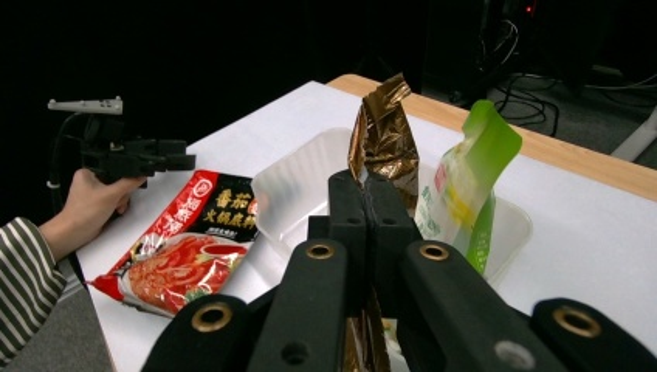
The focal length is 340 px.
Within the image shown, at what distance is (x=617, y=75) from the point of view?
1.66 m

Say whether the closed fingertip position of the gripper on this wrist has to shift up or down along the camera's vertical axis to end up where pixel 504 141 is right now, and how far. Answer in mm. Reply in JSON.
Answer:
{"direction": "up", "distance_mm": 29}

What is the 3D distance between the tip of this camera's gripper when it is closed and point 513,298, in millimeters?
265

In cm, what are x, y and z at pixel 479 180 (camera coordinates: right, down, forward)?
(8.1, -0.3, 17.9)

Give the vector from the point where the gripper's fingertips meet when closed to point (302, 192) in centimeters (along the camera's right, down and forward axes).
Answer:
(-3.9, 0.2, 29.9)

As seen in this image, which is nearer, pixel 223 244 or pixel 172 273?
pixel 172 273

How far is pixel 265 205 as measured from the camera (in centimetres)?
37.1

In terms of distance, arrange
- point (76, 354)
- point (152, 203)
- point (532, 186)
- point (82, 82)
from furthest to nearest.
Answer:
1. point (76, 354)
2. point (82, 82)
3. point (152, 203)
4. point (532, 186)

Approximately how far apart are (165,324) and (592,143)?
1645 mm

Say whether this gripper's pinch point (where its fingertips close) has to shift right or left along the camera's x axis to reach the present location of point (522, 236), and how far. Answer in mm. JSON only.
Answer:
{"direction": "right", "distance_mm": 135}

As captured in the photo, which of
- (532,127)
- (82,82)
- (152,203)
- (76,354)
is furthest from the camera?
(532,127)

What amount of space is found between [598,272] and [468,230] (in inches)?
8.46

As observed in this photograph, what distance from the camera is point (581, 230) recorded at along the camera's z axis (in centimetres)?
34.0

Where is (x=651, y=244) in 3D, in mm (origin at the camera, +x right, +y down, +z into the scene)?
(307, 55, 318)

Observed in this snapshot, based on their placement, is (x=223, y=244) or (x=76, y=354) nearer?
(x=223, y=244)

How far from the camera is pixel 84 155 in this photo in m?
0.41

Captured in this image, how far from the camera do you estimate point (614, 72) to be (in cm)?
168.1

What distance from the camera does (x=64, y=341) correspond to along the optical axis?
44.96 inches

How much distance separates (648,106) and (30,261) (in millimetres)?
2107

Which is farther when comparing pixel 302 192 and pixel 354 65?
pixel 354 65

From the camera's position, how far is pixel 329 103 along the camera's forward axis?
0.63m

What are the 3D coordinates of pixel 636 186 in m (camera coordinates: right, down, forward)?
(0.361, 0.001, 0.392)

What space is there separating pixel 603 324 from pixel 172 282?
35.1cm

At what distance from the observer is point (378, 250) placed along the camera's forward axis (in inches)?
3.13

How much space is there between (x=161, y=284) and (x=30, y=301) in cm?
17.3

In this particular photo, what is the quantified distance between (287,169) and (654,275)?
356 mm

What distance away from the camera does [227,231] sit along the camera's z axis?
0.40 metres
